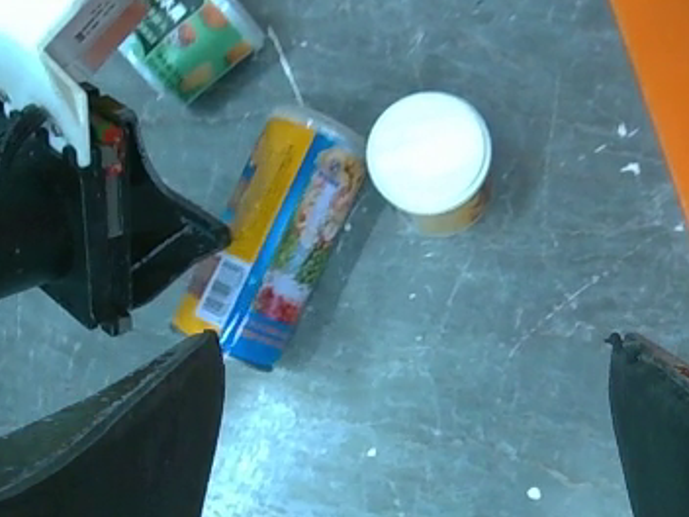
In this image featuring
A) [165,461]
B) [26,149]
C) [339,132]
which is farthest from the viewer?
[339,132]

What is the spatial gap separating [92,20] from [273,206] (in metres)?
0.162

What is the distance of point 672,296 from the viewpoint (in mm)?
434

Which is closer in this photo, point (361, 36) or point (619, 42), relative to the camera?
point (619, 42)

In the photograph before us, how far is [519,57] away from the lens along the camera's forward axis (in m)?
0.481

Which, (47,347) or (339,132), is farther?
(47,347)

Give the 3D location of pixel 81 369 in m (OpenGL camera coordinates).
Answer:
(-0.167, -0.071, -0.504)

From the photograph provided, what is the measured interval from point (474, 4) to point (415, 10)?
0.039 m

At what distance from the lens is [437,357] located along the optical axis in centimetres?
45.7

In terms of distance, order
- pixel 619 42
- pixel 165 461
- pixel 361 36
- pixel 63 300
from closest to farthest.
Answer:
pixel 165 461 < pixel 63 300 < pixel 619 42 < pixel 361 36

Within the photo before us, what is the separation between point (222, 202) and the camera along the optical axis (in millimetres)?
505

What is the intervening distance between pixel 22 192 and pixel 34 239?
1.8 cm

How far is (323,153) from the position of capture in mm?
430

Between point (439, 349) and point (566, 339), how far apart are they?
0.249 ft

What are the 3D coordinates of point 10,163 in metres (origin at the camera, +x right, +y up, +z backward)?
(-0.128, 0.036, -0.308)

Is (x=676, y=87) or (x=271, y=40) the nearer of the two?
(x=676, y=87)

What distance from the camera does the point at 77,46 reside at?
28.3 cm

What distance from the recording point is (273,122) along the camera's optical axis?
44.2cm

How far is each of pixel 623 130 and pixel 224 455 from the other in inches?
12.44

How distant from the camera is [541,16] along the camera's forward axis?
1.584ft

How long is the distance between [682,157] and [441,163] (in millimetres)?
154

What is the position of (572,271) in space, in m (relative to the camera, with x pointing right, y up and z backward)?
(0.137, -0.008, -0.449)

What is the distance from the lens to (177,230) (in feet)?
1.193
